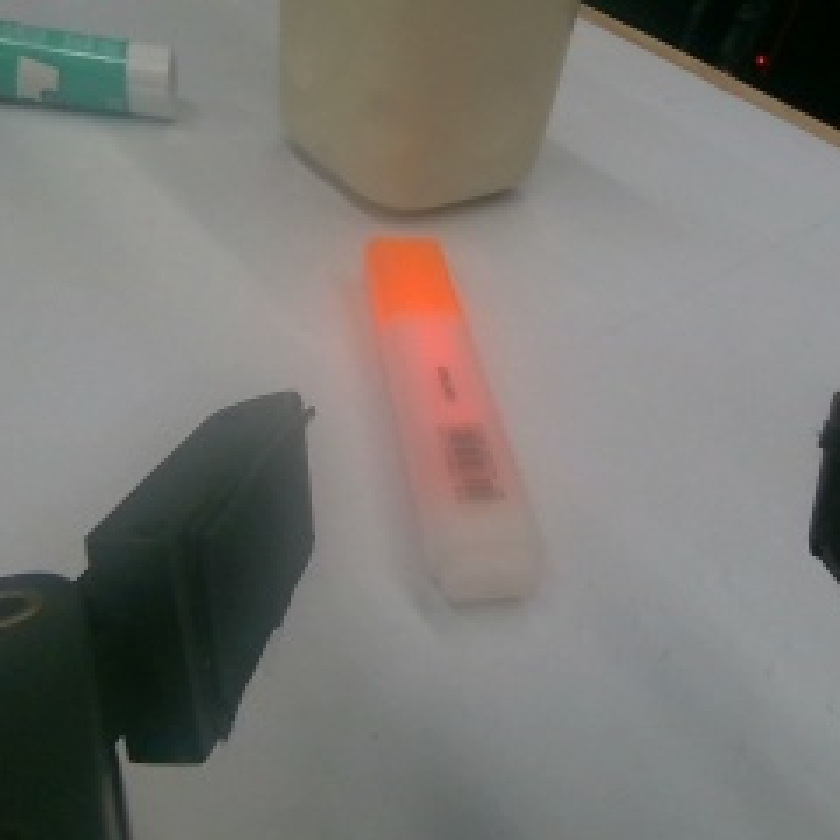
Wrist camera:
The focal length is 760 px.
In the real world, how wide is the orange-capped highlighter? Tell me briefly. Around 2.3 cm across.
